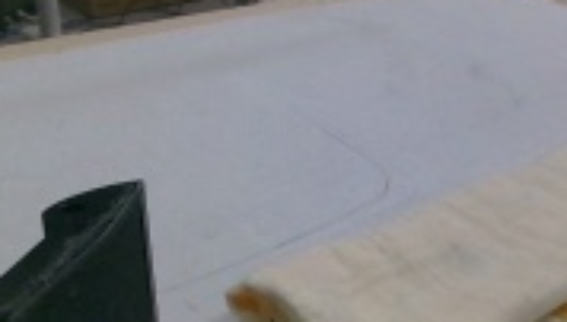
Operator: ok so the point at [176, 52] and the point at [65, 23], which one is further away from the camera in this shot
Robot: The point at [65, 23] is the farther one.
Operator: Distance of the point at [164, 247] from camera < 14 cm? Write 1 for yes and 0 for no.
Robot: 0
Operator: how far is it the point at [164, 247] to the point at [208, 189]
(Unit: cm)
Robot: approx 4.4 cm
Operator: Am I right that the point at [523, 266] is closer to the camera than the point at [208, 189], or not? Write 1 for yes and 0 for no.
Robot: 1
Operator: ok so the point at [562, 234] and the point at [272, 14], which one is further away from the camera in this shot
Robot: The point at [272, 14] is deeper.
